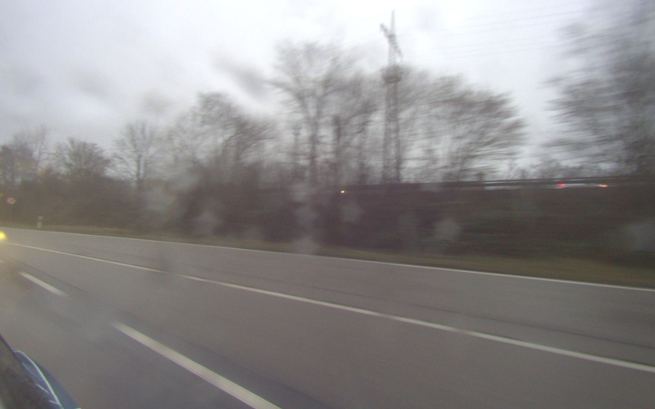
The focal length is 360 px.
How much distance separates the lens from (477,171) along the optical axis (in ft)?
90.2

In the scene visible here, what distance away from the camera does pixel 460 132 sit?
101ft

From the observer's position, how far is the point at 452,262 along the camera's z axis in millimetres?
9141

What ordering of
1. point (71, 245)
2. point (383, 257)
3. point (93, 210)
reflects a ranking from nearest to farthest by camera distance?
point (383, 257) < point (71, 245) < point (93, 210)

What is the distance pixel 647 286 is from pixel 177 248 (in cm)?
1311

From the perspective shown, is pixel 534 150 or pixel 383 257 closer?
pixel 383 257

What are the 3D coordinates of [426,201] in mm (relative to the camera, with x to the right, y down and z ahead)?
(4278, -118, 15428)

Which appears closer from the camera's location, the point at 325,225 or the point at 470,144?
the point at 325,225

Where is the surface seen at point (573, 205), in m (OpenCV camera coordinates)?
(9.66, 0.06, 14.01)

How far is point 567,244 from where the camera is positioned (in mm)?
11466

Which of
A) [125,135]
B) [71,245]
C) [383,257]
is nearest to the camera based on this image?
[383,257]

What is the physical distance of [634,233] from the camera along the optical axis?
1063 centimetres

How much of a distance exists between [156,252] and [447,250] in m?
10.0

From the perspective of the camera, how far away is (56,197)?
38.9 metres

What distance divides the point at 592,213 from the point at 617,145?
155 inches

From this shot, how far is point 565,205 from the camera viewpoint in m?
14.0

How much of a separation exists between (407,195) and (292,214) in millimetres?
6542

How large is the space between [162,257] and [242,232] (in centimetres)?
1112

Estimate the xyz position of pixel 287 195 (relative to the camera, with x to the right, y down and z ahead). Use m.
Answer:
(-2.30, -0.52, 20.32)

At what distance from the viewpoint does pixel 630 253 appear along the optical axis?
406 inches

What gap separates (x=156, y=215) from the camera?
25.6 metres

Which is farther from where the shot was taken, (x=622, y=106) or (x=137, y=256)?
(x=622, y=106)

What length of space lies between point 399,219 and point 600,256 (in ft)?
22.4
